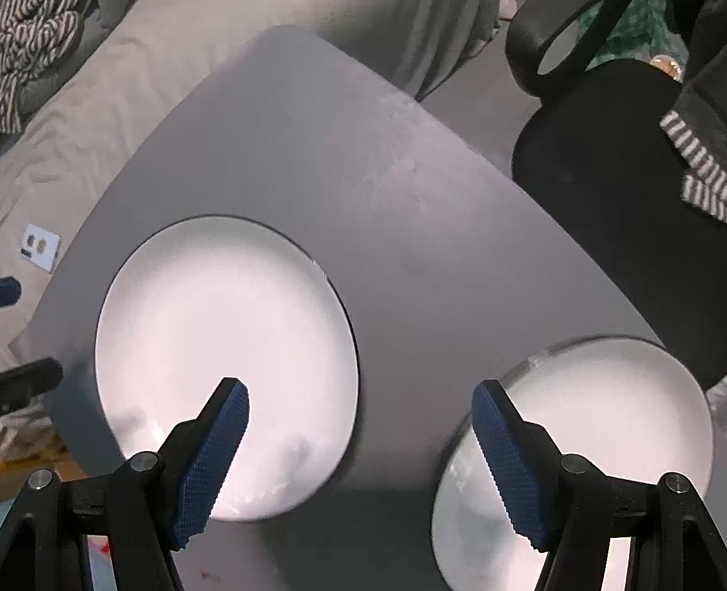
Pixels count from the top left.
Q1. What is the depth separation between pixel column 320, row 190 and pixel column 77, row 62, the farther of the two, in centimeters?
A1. 34.6 cm

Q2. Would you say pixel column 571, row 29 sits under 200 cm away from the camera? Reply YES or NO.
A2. YES

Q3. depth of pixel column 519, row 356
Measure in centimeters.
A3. 20.1 cm

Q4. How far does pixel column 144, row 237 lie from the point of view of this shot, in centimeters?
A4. 23.9 cm

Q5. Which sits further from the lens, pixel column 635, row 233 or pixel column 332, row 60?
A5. pixel column 635, row 233

